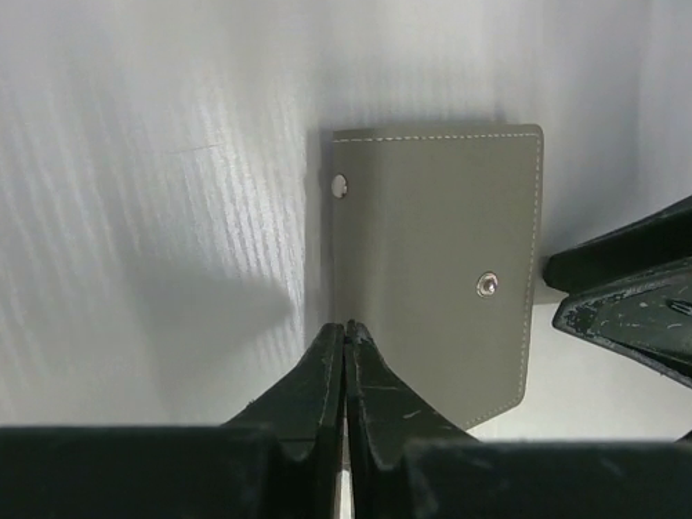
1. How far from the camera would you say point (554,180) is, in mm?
I'd estimate 218mm.
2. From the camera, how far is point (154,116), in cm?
13.3cm from the camera.
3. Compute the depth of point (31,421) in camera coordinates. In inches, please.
That's 5.1in.
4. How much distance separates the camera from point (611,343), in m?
0.187m.
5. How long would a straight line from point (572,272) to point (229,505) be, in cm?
I get 20.5cm.
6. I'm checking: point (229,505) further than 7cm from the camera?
nope
